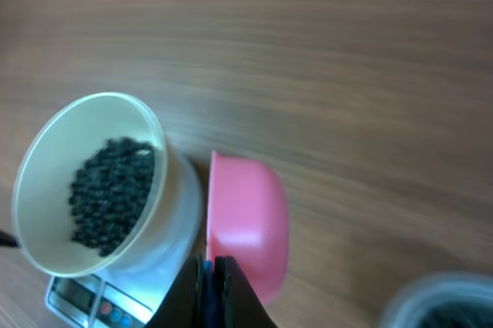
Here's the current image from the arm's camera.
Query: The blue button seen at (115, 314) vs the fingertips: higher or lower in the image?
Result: Lower.
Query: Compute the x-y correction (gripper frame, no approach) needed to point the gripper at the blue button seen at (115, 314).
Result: Left: 9.9 centimeters; down: 19.7 centimeters.
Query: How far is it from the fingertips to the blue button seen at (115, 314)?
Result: 26.1 centimeters.
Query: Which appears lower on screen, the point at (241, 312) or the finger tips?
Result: The point at (241, 312).
